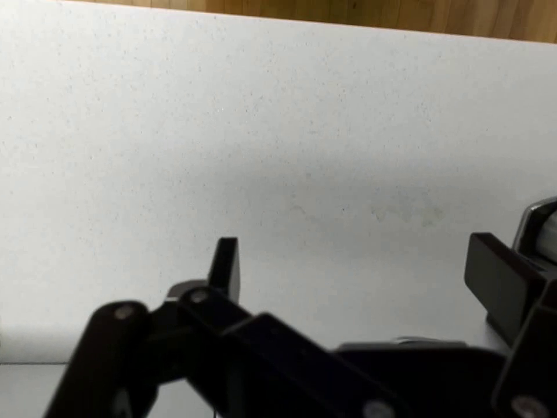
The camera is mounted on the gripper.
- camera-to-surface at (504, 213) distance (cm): 77.2
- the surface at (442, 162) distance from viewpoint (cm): 72.0
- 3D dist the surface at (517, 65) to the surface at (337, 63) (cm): 28.7
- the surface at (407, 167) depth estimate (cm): 71.8
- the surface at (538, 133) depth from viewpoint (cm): 71.7
